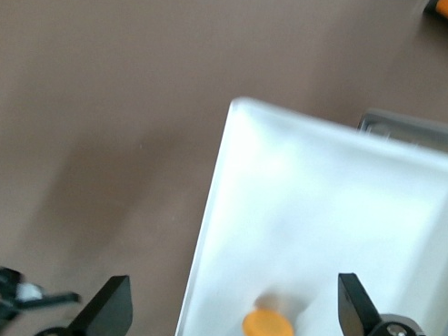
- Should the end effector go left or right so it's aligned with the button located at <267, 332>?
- right
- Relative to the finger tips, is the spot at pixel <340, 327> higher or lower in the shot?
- lower
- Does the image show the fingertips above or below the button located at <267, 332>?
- above
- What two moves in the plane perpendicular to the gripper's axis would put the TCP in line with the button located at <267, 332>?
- right 2 centimetres and down 8 centimetres
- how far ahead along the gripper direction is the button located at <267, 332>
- 8 centimetres
